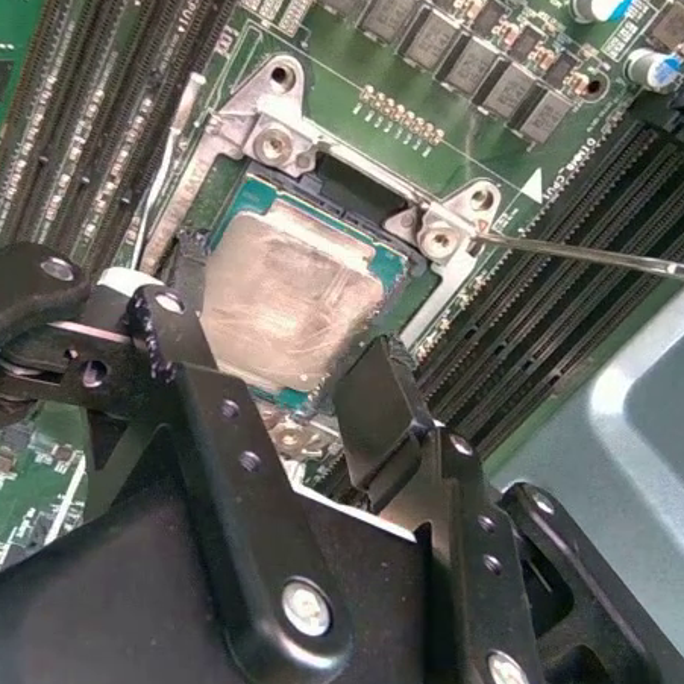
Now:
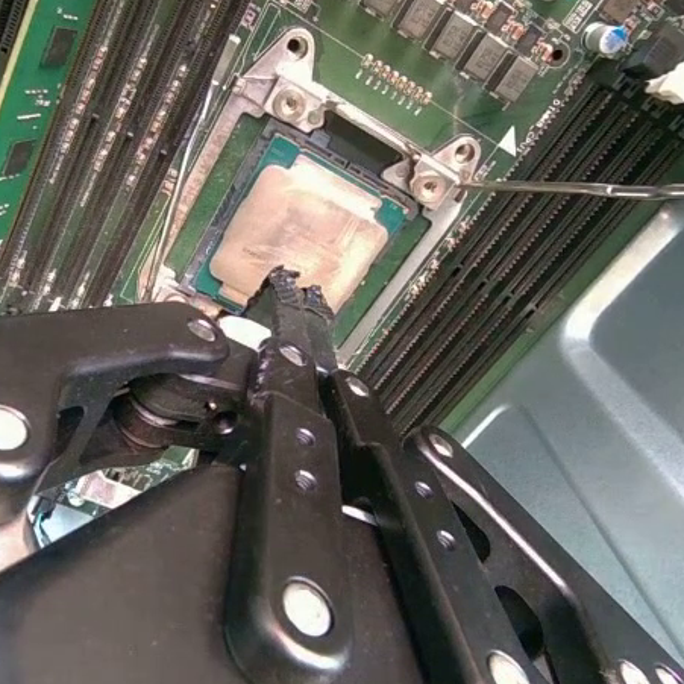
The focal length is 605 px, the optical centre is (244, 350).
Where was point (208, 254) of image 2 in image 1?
hidden
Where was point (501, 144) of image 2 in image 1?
[524, 190]
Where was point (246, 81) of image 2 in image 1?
[222, 118]
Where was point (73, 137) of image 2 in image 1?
[20, 182]
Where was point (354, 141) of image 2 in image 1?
[351, 187]
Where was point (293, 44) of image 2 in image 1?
[278, 74]
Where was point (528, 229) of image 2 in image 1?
[554, 286]
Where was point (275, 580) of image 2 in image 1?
on the gripper
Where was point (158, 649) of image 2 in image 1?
on the gripper
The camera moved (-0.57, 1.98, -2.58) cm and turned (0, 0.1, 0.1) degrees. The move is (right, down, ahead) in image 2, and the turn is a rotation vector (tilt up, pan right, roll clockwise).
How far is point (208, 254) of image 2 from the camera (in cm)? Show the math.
Match in image 1: hidden, so can't triangulate
Estimated depth ≈ 18.4 cm
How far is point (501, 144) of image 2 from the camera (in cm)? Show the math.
Match in image 1: (524, 190)
Lens distortion: small
Without the rotation = (524, 190) rotated by (0, -0.1, -0.1) degrees = (522, 190)
Shift in y = 190 - 144 = 46 px
Pixels from centre = 190 - 350 = -160 px
Depth = (focal length × move down - pixels from centre × move ahead) / shift = (605 × 1.98 - (-160) × (-2.58)) / 46 = (1197.9 - 412.8) / 46 = 785.1 / 46 = 17.1 cm
